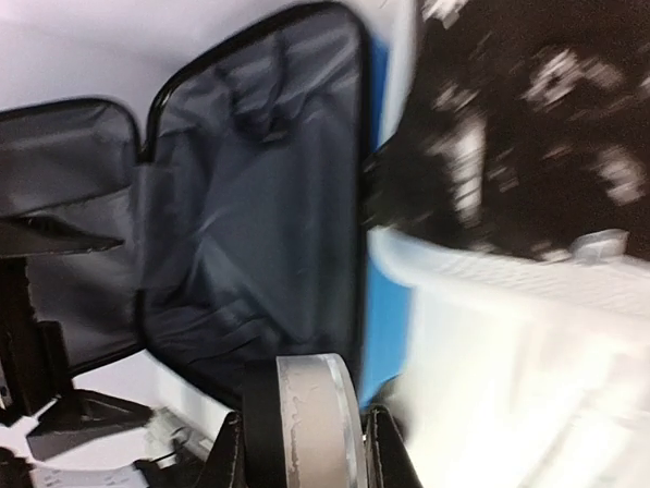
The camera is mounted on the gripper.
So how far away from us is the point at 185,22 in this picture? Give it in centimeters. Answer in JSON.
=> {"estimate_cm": 53.8}
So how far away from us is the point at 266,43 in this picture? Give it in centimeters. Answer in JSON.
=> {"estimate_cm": 38.0}
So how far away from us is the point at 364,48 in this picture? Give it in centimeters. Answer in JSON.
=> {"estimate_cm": 27.6}
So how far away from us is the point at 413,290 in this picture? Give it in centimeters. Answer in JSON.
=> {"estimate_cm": 36.7}
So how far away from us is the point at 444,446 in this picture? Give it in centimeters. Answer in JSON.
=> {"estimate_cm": 33.4}
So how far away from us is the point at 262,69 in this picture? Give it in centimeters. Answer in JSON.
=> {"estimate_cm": 41.7}
